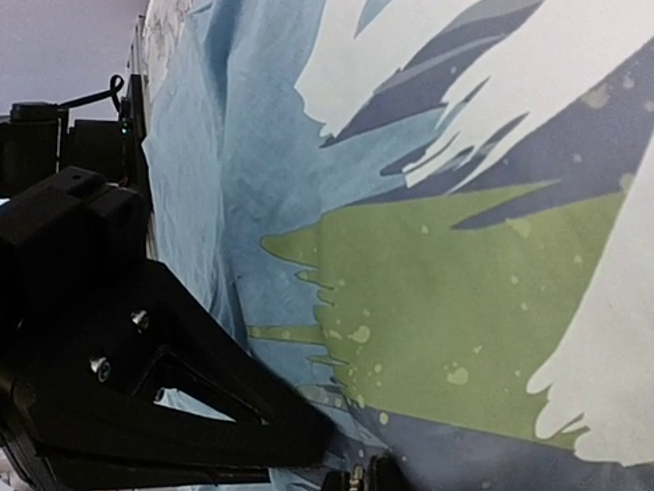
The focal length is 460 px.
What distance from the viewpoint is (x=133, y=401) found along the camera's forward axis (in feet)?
0.339

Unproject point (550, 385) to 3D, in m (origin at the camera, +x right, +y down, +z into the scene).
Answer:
(0.036, 0.022, 0.066)

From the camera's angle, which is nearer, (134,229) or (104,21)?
(134,229)

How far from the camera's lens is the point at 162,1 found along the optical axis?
36.7cm

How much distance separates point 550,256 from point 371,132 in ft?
0.177

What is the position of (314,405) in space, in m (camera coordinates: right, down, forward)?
(-0.004, 0.045, 0.125)

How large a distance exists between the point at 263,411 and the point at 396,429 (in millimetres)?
43

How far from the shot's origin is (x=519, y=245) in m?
0.072

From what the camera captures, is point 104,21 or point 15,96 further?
point 15,96

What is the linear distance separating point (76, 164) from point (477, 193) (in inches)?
15.59

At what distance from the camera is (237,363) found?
0.127 meters

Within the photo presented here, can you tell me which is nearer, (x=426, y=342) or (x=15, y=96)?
(x=426, y=342)

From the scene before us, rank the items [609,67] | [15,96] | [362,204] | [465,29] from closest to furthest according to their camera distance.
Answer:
[609,67] < [465,29] < [362,204] < [15,96]

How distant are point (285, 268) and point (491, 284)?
0.237 feet

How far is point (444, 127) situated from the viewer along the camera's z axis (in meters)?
0.086

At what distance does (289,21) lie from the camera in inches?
5.38

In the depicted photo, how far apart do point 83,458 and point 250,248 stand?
86 millimetres

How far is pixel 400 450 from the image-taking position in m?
0.093

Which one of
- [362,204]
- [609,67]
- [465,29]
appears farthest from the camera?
[362,204]

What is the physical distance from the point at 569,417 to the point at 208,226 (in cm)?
18.5

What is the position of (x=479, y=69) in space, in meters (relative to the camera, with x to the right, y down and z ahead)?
(0.028, -0.033, 0.078)

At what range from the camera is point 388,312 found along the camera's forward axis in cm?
9.9

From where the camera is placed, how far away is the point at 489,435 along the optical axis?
2.93 inches
